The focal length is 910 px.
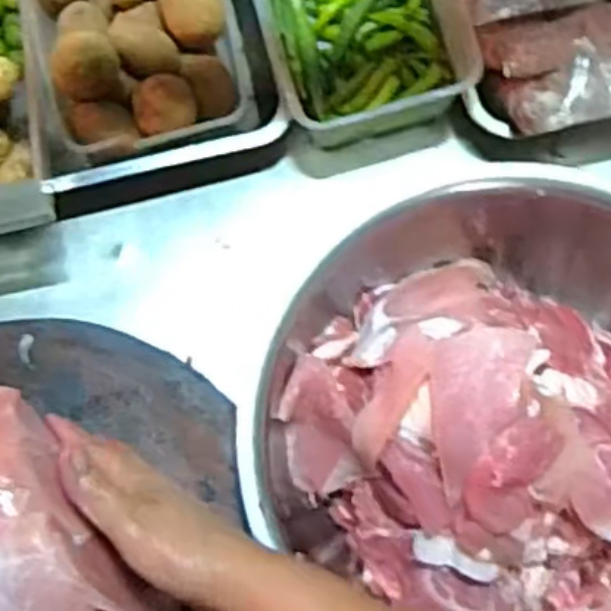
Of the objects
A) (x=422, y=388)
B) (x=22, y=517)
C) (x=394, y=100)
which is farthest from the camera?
(x=394, y=100)

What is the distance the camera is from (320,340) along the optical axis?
2.272 ft

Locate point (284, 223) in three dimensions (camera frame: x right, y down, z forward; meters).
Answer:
(-0.018, -0.069, 0.767)

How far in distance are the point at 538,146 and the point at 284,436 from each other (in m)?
0.337

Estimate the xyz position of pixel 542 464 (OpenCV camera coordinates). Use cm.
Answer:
(15.1, 10.1, 59.5)

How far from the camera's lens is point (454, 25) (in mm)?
736

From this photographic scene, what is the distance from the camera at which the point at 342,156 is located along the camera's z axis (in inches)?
31.28

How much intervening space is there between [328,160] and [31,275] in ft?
0.898

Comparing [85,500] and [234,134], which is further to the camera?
[234,134]

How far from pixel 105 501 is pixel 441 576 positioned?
0.270 metres

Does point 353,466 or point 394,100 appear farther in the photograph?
point 394,100

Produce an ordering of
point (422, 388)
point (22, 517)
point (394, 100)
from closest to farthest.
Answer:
1. point (22, 517)
2. point (422, 388)
3. point (394, 100)

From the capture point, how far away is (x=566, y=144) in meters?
0.787

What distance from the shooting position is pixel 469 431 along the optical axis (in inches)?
23.55

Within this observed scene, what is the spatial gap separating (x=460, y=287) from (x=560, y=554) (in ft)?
0.664

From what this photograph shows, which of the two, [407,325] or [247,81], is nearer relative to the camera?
[407,325]

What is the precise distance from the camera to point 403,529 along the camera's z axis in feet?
2.094

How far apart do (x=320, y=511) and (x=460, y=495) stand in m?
0.128

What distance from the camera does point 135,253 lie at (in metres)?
0.760

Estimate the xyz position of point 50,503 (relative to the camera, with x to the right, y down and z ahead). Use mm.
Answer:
(-132, 102, 470)

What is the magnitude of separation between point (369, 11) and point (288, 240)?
8.19 inches

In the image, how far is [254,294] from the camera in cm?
76.0

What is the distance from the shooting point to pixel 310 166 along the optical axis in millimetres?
792
